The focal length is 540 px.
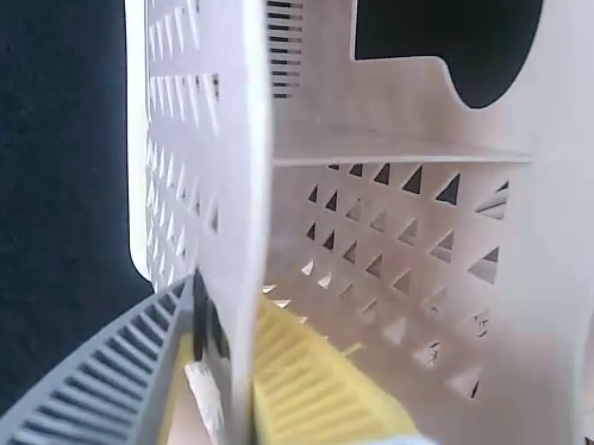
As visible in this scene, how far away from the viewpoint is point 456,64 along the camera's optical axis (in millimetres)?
238

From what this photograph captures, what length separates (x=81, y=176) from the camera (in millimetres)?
238

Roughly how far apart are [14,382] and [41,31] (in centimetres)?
16.5

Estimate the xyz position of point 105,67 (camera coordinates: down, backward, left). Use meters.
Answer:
(-0.068, -0.230, 0.084)

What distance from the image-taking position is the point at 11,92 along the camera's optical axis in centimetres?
23.1

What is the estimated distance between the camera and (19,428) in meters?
0.08

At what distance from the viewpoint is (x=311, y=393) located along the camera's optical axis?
0.308 feet

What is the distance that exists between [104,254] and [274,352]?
0.16 metres

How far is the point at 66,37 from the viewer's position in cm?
22.7

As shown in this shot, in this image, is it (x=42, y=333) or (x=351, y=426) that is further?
(x=42, y=333)

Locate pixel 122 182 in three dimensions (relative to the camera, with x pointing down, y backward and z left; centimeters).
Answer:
(-1.8, -24.0, 7.9)

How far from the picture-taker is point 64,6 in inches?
8.85

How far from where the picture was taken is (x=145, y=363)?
0.326 feet

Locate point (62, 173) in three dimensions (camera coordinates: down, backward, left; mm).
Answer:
(-22, -238, 106)

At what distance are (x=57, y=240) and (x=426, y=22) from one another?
7.50 inches

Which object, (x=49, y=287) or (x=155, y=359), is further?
(x=49, y=287)

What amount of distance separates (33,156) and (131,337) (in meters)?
0.16

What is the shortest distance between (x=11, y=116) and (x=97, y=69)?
44mm

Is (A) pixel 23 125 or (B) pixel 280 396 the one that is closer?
(B) pixel 280 396

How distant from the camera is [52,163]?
0.24 meters
